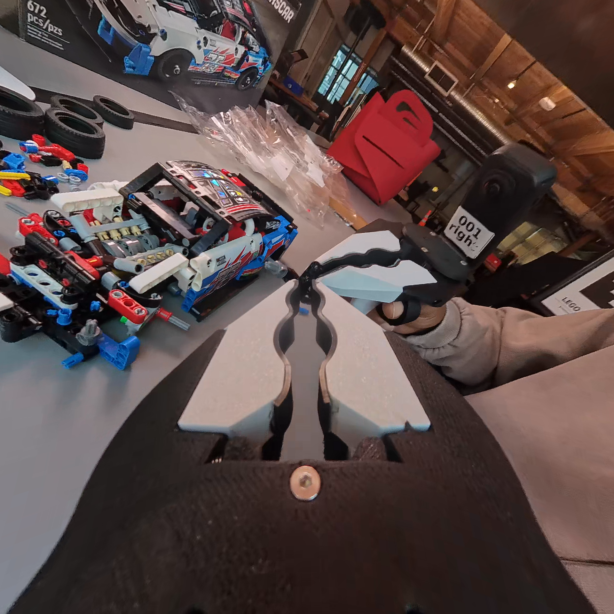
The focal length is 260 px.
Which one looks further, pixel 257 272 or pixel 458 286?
pixel 257 272

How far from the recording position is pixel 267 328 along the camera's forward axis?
0.097 meters

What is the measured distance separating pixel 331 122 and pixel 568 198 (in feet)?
16.487

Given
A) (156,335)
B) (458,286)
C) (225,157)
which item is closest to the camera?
(156,335)

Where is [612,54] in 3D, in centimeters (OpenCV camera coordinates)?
(302.7, -249.9, 254.9)

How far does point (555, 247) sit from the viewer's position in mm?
4942

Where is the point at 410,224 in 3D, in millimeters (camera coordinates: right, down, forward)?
(96, -76, 239)

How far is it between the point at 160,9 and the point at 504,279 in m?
1.436

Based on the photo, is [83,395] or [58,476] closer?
[58,476]

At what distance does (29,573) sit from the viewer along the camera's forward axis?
9.2 centimetres

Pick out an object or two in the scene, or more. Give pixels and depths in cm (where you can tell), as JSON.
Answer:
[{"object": "red bag", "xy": [385, 146], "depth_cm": 88.4}, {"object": "partly built race car", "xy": [206, 229]}]

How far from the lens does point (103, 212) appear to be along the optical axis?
18.4cm

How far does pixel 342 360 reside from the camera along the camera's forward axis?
0.274ft

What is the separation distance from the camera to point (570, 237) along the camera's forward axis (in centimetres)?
487.7

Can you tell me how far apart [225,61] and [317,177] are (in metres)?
0.267

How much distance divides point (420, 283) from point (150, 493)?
0.186 meters

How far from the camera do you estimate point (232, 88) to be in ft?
1.742

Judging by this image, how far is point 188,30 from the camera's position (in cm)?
42.2
